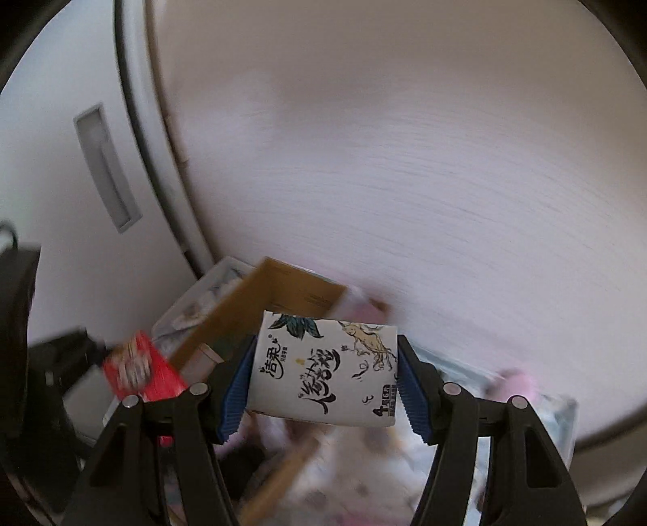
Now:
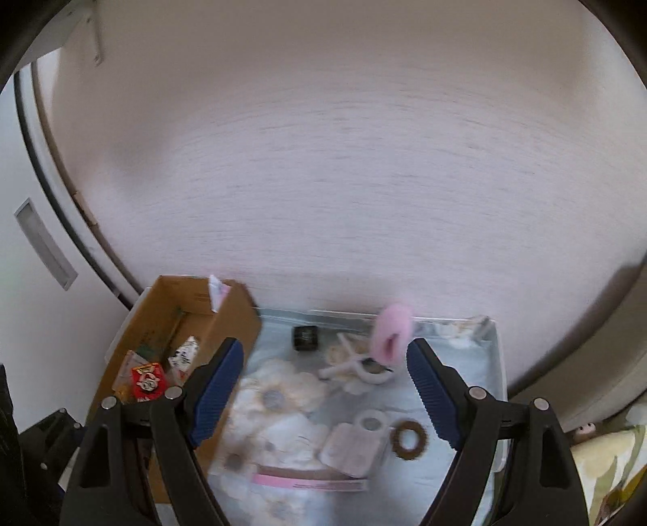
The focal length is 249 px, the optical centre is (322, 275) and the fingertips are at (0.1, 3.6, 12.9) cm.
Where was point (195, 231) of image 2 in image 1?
[347, 225]
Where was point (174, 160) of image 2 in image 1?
[384, 131]
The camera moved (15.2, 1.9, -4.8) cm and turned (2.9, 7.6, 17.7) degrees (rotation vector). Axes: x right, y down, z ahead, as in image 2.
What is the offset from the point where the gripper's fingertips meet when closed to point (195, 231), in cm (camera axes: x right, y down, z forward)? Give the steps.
Match in image 1: (347, 225)
Lens distortion: too large to triangulate
Depth by eye ≈ 28.1 cm
Right of the camera ≈ -16.0 cm
Down from the camera ≈ -5.6 cm
Offset = (right, down, depth) − fingertips = (-16.0, -5.6, 28.1) − (0.1, 3.6, 12.9) = (-16.1, -9.2, 15.2) cm
Between the fingers? no
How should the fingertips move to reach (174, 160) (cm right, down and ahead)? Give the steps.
Match in image 1: (384, 131)
Lens distortion: too large to triangulate
Depth by eye ≈ 21.0 cm
Right of the camera ≈ -15.8 cm
Down from the camera ≈ -12.2 cm
Offset = (right, down, depth) − fingertips = (-15.8, -12.2, 21.0) − (0.1, 3.6, 12.9) = (-15.9, -15.8, 8.1) cm
Between the fingers? no
